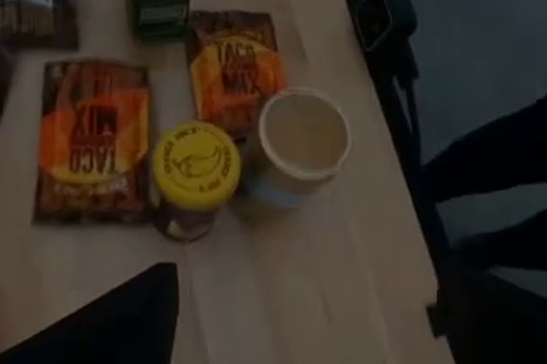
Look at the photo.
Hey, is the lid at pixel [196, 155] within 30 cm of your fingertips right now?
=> yep
